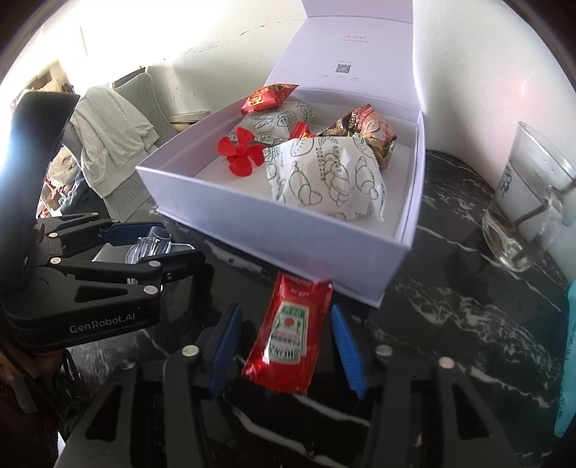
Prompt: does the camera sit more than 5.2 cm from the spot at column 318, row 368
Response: yes

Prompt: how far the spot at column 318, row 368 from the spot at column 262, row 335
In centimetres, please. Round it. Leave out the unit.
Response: 4

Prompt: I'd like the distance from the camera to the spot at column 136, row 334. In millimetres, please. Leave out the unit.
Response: 130

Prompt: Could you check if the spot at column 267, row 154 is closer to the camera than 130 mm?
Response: no

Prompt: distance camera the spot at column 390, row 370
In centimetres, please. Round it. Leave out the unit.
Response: 6

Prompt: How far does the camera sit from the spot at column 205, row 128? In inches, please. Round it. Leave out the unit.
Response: 8

